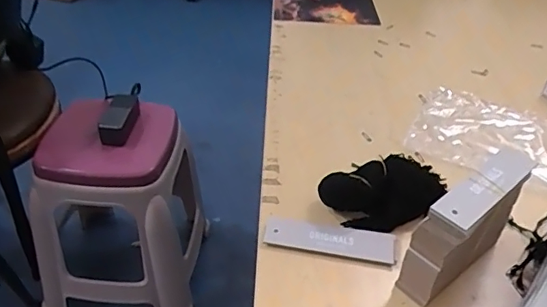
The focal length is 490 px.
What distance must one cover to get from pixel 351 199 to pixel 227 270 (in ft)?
3.243

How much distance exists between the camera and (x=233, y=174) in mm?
1790

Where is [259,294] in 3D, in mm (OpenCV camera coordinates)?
(-12, 126, 437)

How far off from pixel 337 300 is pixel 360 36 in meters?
0.519

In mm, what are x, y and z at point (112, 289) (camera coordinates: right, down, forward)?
(-389, 329, 1170)

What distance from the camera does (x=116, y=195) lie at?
102.3cm

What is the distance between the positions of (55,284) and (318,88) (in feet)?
2.916

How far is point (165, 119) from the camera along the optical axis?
1.164 m

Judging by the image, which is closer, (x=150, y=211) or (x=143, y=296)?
(x=150, y=211)

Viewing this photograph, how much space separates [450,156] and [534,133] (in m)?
0.123

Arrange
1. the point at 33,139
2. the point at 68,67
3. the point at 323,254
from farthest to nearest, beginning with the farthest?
1. the point at 68,67
2. the point at 33,139
3. the point at 323,254

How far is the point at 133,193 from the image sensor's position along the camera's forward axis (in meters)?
1.014

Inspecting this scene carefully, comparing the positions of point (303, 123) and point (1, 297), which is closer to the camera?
point (303, 123)

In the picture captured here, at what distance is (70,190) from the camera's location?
1.033m

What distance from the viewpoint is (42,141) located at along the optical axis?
1112 mm

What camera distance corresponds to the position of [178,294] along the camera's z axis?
3.974 feet

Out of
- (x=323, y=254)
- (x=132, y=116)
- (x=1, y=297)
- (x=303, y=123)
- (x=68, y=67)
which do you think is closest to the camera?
(x=323, y=254)

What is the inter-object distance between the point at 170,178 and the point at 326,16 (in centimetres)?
45.8

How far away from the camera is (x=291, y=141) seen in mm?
620

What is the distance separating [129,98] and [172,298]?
0.497 metres

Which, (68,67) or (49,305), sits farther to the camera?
(68,67)

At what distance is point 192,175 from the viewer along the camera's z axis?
50.35 inches

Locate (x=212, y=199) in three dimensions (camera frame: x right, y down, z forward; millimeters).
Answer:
(-227, 169, 1810)
